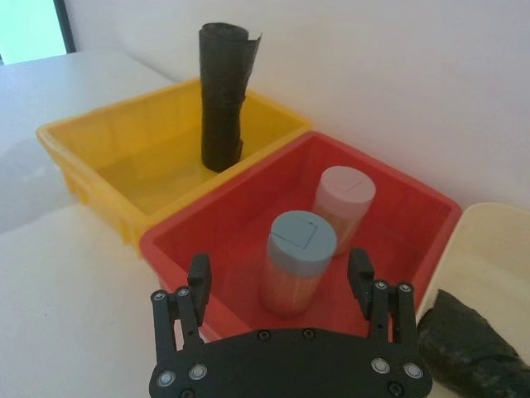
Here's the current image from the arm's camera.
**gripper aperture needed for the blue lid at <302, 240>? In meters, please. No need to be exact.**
around 0.05 meters

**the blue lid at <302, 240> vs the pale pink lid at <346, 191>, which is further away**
the pale pink lid

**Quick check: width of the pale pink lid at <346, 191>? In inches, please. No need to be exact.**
around 2 inches

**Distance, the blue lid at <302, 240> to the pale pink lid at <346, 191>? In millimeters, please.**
around 75 millimeters

